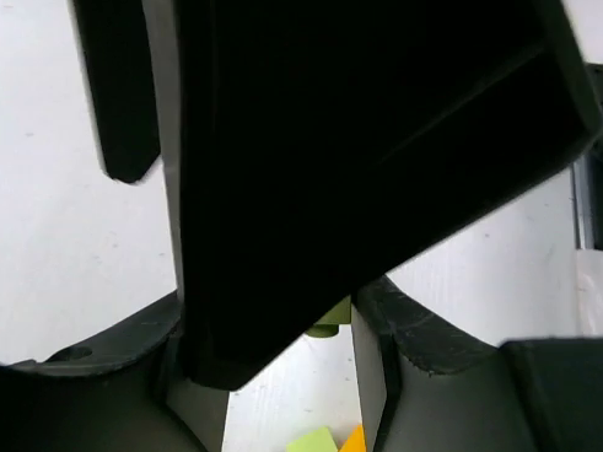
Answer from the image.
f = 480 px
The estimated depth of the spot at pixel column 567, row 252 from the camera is 15.6 inches.
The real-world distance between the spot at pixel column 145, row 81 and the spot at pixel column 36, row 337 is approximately 13.4 inches.
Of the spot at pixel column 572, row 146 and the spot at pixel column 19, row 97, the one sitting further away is the spot at pixel column 19, row 97.
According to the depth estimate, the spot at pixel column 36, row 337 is 15.8 inches from the camera.
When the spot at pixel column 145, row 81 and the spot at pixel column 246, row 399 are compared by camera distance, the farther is the spot at pixel column 246, row 399.
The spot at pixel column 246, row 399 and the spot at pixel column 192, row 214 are 13.1 inches apart.
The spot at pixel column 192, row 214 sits 2.6 inches from the camera.
